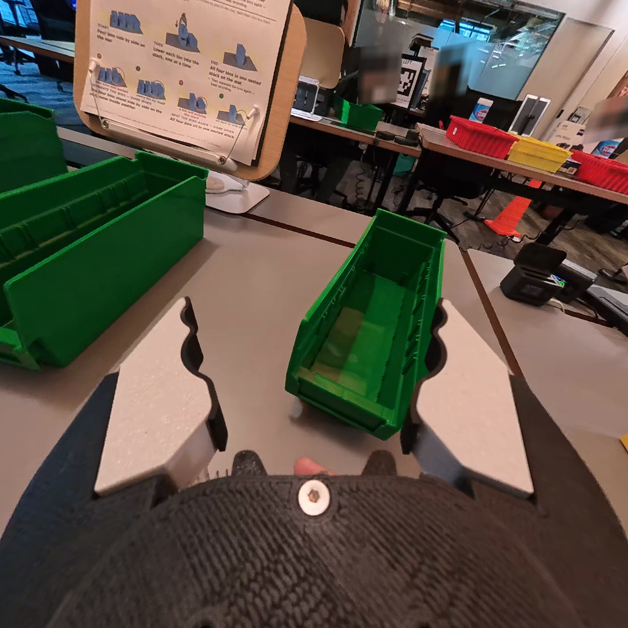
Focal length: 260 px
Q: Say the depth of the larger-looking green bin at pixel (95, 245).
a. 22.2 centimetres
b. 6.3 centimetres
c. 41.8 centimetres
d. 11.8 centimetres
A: a.
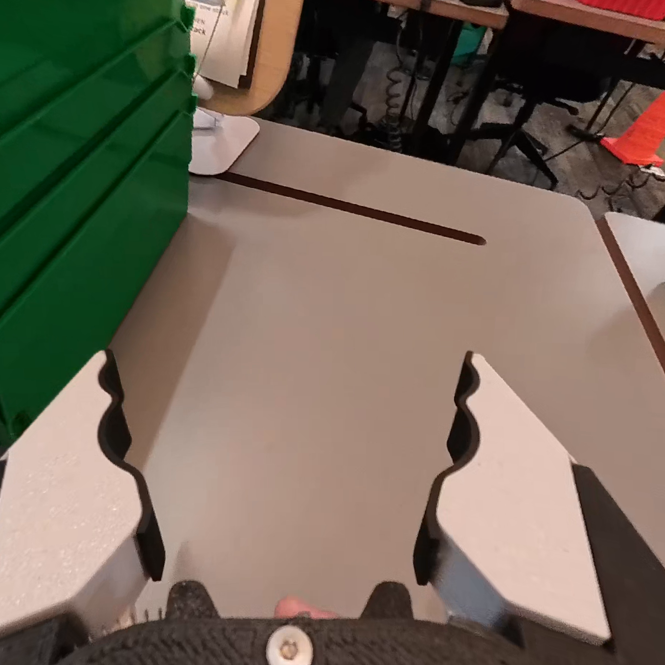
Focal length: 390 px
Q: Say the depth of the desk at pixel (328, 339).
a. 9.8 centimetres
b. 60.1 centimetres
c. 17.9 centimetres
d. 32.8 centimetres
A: d.
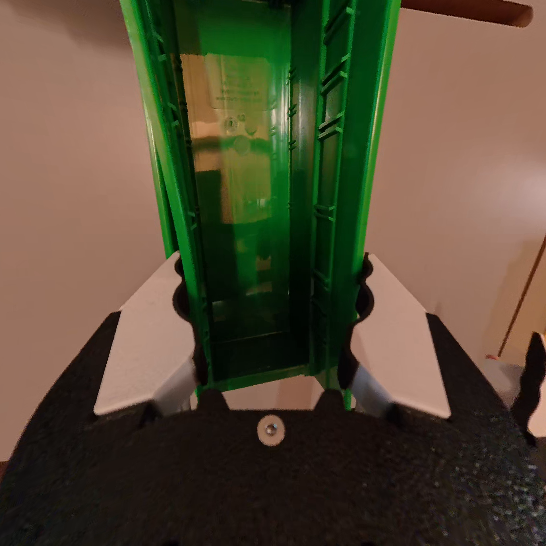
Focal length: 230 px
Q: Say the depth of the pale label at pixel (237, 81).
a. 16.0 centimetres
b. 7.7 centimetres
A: a.
